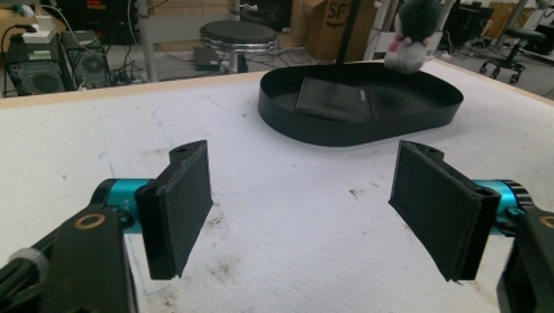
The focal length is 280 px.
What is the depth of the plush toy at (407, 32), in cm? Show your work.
Physical size ≈ 5.1 cm
Edges: (394, 28), (429, 40)
Size in pixels = √((429 − 394)² + (40 − 28)²) = 37 px
Distance = focal length × physical size / size in pixels = 280 × 5.1 / 37 = 38.6 cm
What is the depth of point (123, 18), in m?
2.115
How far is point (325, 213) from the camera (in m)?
0.221
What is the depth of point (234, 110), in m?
0.338
